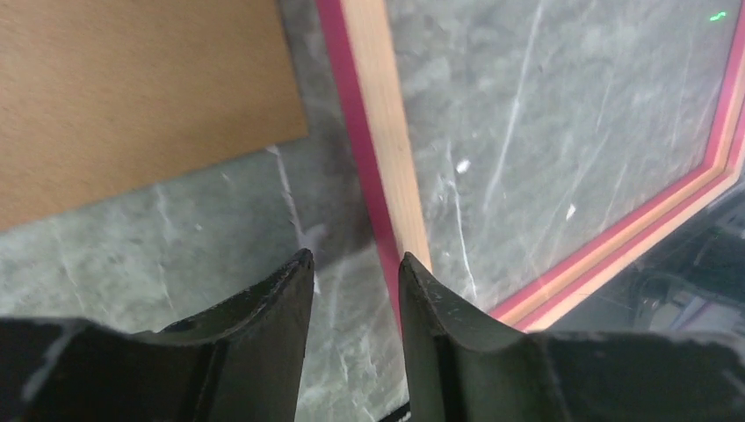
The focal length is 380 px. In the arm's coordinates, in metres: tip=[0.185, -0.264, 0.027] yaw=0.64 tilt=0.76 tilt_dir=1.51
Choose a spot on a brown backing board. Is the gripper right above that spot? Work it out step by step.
Brown backing board: at (148, 88)
Going straight down, the gripper lands at: (339, 244)
Gap right in the image: about -0.061 m
Gap up in the image: about 0.063 m
Image right, in the arm's axes = (cos(yaw), sin(yaw)) = (cos(0.64), sin(0.64)) = (0.802, 0.597)
Image up, in the arm's axes = (-sin(yaw), cos(yaw)) = (-0.597, 0.802)
Move = gap right * image right + gap up * image up = -0.061 * (0.802, 0.597) + 0.063 * (-0.597, 0.802) = (-0.087, 0.014) m
New position = tip + move = (0.185, -0.264) + (-0.087, 0.014) = (0.098, -0.250) m
Distance to move = sqrt((-0.087)^2 + 0.014^2) = 0.088 m
Lined up (within 0.02 m)? 0.088 >= 0.02, so no
